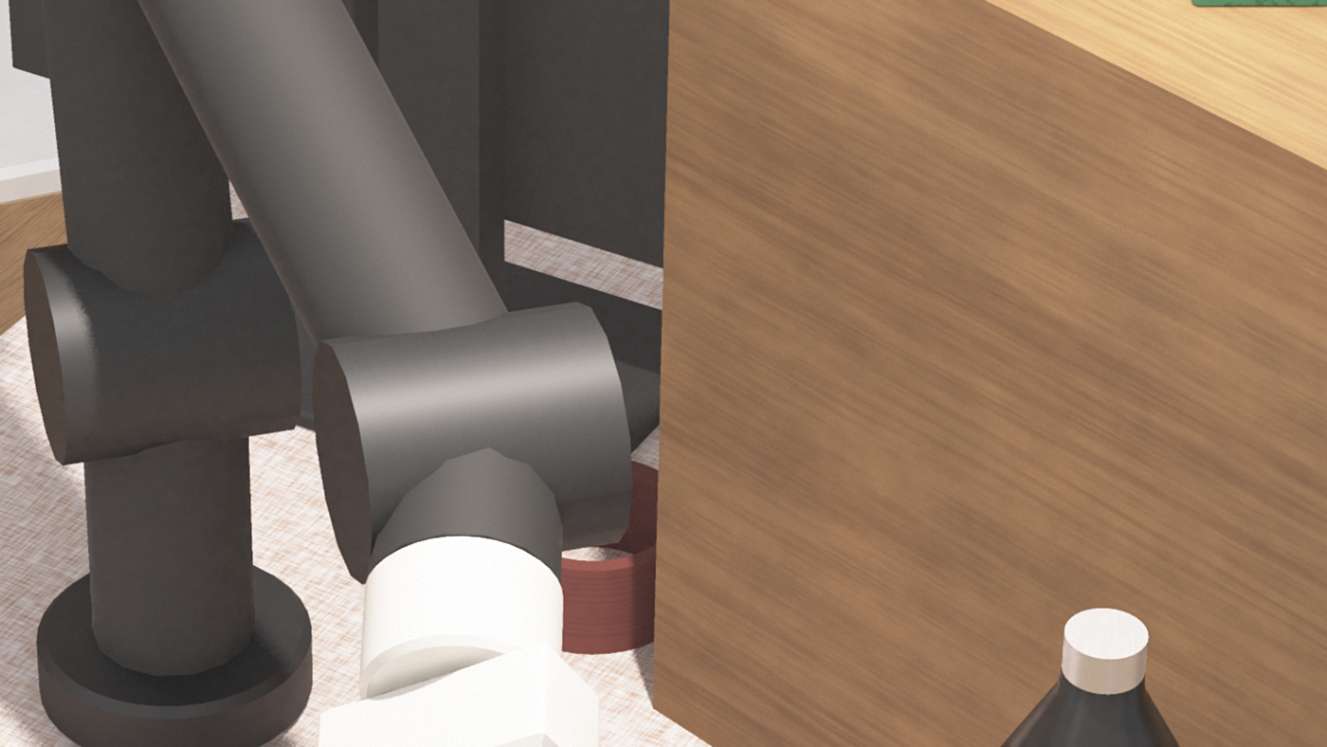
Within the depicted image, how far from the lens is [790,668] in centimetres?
213.2

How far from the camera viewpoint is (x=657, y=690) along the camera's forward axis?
87.04 inches

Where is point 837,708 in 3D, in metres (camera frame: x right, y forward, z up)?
(0.075, 2.118, -0.145)

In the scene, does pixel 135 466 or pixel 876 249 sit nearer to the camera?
pixel 876 249

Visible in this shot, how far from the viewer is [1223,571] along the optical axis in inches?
74.89

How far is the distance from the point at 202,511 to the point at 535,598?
0.359 metres

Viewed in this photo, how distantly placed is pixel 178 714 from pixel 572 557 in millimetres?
240

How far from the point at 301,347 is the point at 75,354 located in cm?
38.3

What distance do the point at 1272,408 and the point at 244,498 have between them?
20.33 inches

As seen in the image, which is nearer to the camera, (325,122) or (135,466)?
(325,122)

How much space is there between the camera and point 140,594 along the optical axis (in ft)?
7.060

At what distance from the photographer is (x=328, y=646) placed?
2253mm

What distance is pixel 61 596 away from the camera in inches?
87.46

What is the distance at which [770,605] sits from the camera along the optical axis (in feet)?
6.969

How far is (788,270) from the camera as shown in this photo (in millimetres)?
2025

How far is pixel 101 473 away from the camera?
2.127 meters

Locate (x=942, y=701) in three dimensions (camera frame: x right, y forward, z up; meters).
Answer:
(0.118, 2.063, -0.138)

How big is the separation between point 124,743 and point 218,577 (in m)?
0.086

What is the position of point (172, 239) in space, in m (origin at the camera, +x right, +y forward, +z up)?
(-0.208, 2.069, 0.057)

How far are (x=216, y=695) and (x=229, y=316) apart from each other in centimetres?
18.8
